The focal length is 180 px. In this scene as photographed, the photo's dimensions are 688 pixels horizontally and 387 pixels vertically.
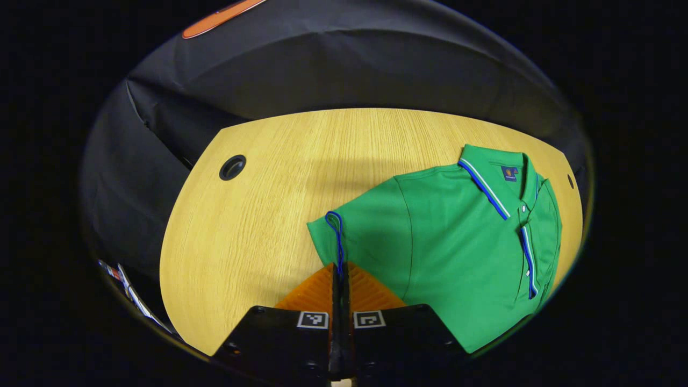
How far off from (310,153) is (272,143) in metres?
0.08

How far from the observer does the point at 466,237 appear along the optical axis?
0.445 ft

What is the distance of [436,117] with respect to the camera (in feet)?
0.76

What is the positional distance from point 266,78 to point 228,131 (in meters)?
0.17

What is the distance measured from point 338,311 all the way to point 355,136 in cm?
22.6

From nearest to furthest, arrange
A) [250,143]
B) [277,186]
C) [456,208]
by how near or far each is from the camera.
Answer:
[456,208] → [277,186] → [250,143]

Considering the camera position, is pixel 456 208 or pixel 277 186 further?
pixel 277 186

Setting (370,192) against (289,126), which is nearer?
(370,192)

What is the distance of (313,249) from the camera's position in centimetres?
15.6

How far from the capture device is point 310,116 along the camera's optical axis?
0.863ft

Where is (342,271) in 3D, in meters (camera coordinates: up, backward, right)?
(-0.068, -0.127, 0.000)

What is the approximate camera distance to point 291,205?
18.4cm

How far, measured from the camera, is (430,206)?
0.16m

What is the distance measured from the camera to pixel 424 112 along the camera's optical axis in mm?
241

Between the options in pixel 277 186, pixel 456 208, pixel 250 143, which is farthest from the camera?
pixel 250 143

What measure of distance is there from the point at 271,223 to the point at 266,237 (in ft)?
0.06

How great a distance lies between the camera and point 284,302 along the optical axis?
79 millimetres

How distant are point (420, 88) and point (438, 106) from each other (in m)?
0.05

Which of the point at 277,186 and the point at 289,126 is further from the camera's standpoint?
the point at 289,126

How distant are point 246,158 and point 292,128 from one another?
93 millimetres

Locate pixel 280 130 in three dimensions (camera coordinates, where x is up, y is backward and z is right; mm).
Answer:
(126, -255, -104)

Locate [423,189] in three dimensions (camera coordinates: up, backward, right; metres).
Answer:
(0.009, -0.170, 0.086)

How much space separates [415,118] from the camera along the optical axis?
0.23 m
